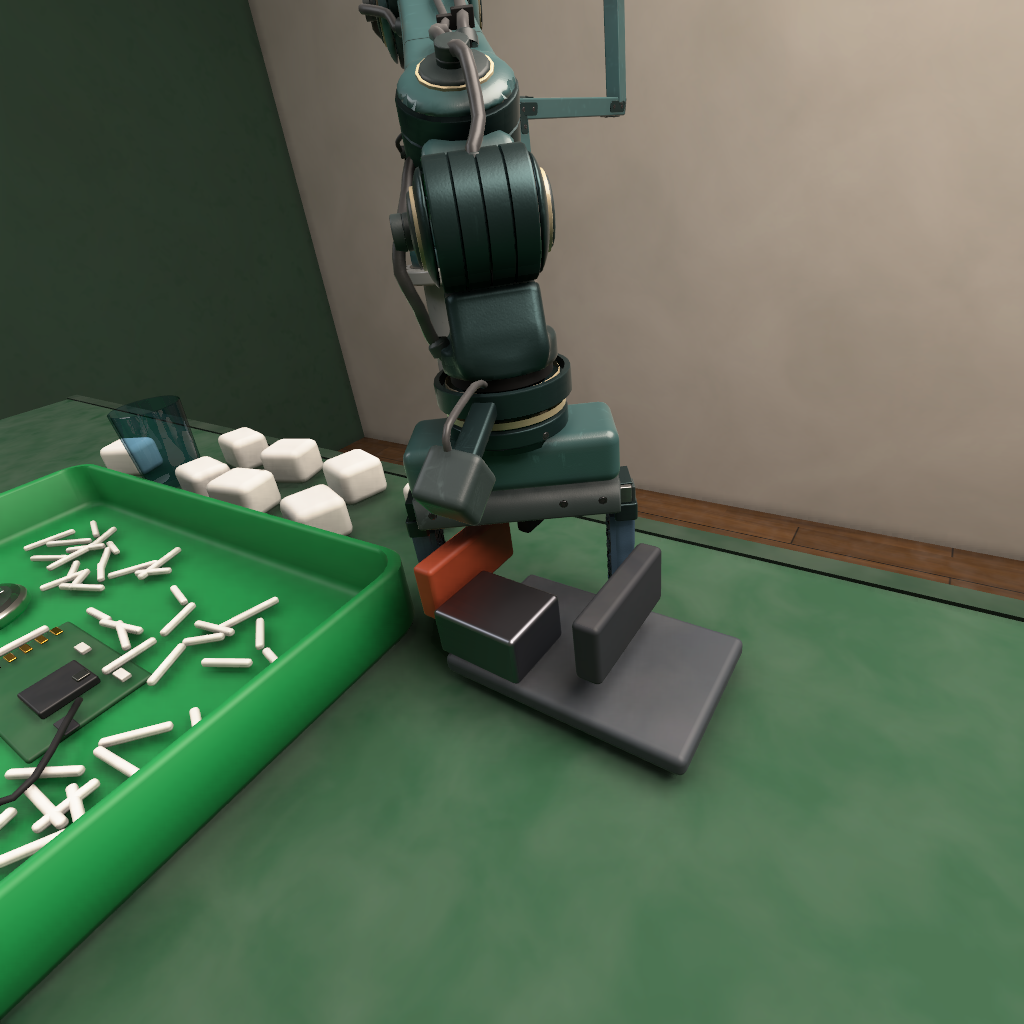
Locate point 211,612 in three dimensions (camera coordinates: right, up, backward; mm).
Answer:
(-215, -72, -408)

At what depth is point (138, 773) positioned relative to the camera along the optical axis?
239mm

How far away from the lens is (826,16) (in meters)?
1.22

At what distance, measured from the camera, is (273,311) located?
7.730ft

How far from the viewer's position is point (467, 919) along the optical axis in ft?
0.73

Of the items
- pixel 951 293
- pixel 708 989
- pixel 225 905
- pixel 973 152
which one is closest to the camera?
pixel 708 989

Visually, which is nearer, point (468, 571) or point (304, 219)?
point (468, 571)

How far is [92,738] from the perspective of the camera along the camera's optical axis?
318 mm

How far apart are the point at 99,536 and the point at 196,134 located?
2.11 m

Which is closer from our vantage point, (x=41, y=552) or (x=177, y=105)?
(x=41, y=552)

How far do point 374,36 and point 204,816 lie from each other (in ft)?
7.58

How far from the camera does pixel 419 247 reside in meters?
0.24

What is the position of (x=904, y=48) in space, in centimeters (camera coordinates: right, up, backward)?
(80.9, 95.6, -117.7)

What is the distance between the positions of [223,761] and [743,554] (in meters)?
0.34

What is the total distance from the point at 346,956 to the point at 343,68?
2476mm

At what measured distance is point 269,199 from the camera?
2.25 metres

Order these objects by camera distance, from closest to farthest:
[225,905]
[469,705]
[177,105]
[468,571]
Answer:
[225,905]
[469,705]
[468,571]
[177,105]

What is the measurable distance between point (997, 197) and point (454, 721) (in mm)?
1584

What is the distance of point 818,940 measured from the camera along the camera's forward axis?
0.20 metres

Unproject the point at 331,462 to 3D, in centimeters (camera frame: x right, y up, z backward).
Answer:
(-17.1, 4.7, -54.1)

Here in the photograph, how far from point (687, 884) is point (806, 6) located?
5.552ft

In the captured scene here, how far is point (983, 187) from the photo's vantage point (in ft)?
3.96

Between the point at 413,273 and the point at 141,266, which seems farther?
the point at 141,266
